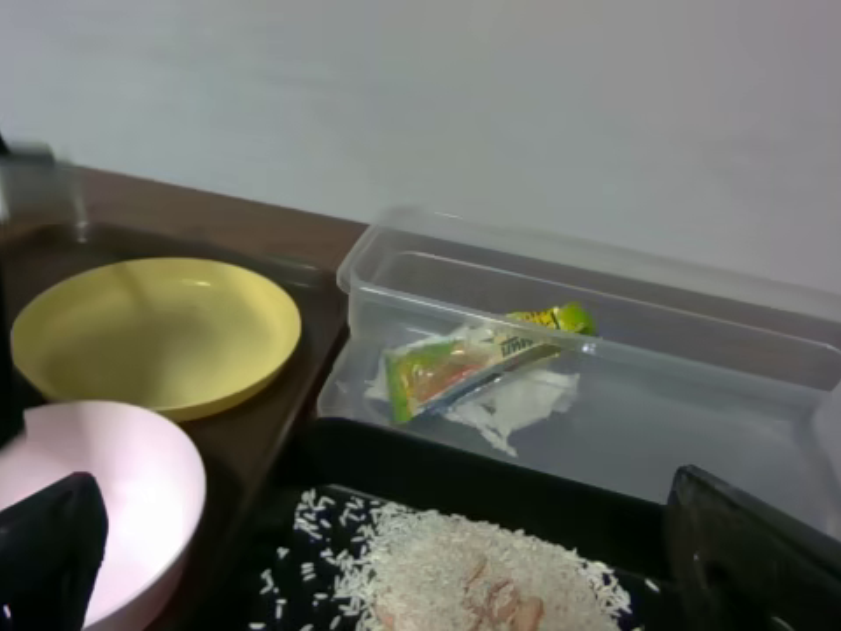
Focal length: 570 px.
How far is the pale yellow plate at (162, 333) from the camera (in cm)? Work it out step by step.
Real size ~ 18.3 cm
Edges: (23, 311), (287, 356)
Size in pixels = sqrt((287 - 23)**2 + (356 - 311)**2) = 268 px
Distance = focal length * real size / size in pixels = 570 * 18.3 / 268 = 38.9 cm
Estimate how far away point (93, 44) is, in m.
0.606
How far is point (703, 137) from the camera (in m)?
0.503
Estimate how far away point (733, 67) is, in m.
0.474
